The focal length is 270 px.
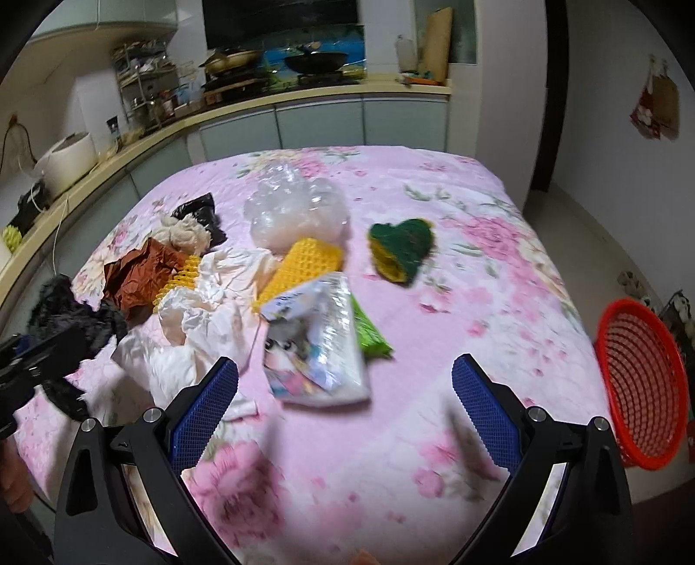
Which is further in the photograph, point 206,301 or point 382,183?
point 382,183

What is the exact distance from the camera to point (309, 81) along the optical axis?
3.384ft

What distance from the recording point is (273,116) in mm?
921

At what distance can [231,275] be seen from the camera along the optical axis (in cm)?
20.3

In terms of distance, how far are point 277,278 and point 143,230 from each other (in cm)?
28.8

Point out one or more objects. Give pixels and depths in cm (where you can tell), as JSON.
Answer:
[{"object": "clear plastic bag", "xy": [296, 213]}, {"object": "red mesh basket", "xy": [643, 387]}, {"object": "printed snack wrapper", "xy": [313, 348], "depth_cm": 13.4}, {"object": "green strip", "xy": [369, 335], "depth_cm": 15.7}]

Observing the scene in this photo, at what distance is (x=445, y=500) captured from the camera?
0.320ft

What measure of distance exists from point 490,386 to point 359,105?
1.137 m

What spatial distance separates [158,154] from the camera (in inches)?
29.07

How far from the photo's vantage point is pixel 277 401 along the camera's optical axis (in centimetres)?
14.9

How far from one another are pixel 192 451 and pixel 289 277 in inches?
5.90

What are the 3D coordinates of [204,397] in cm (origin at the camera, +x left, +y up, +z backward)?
(4.9, -3.9, -7.9)

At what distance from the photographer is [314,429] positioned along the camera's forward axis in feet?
0.446

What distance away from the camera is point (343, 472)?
0.117 m

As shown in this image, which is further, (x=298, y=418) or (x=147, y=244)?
(x=147, y=244)

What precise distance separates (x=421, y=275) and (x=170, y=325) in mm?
198

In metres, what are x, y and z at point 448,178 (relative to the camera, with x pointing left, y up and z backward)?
(-0.146, 0.151, -0.339)

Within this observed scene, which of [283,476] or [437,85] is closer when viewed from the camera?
[283,476]
